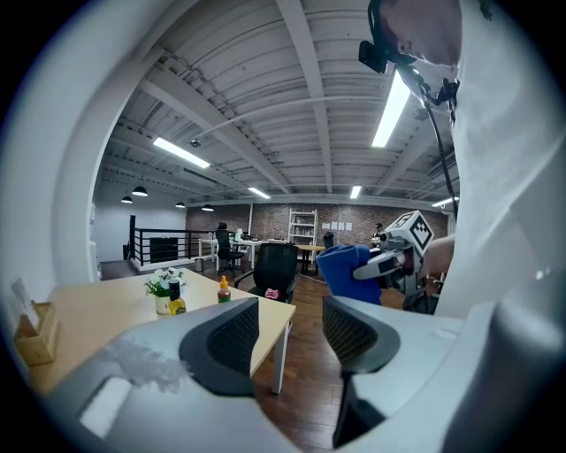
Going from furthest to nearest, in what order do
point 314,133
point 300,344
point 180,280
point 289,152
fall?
point 289,152 > point 314,133 > point 300,344 > point 180,280

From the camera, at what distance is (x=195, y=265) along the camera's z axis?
289.5cm

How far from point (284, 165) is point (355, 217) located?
3.27 m

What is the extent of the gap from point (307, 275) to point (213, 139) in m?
3.94

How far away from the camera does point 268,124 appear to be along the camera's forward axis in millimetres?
2007

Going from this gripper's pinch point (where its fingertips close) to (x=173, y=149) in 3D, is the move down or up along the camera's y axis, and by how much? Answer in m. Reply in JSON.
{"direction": "up", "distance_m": 1.404}

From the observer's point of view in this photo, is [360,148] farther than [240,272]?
No

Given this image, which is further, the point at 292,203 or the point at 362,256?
the point at 292,203

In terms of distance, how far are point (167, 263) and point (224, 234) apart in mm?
1810

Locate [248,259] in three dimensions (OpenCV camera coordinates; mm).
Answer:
(-1377, 1114, 4665)

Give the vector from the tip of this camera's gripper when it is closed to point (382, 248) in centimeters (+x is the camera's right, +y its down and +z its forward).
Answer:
(21.1, -1.0, 15.5)

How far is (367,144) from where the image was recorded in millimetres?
2223

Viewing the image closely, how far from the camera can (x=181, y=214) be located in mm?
5360

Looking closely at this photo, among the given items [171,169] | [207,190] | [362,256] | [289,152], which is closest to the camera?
[362,256]

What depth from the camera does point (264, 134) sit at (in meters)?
2.30

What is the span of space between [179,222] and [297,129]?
6.24m

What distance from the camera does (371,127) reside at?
1.74 meters

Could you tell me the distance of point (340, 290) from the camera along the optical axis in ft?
0.75

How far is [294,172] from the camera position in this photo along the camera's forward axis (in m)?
3.97

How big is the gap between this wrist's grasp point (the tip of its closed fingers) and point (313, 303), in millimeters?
2289

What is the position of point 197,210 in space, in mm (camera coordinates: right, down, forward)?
(-4322, -919, 5809)

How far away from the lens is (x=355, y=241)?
4.79 m

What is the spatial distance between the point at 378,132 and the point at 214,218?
6.37 meters

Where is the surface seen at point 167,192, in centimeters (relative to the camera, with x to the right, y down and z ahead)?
(-521.3, -160.8, 464.1)

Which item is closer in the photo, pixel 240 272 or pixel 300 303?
pixel 300 303

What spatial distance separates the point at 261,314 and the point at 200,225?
657.4 centimetres

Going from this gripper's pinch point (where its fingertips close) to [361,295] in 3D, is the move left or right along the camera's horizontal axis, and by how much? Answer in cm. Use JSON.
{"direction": "right", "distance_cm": 13.6}
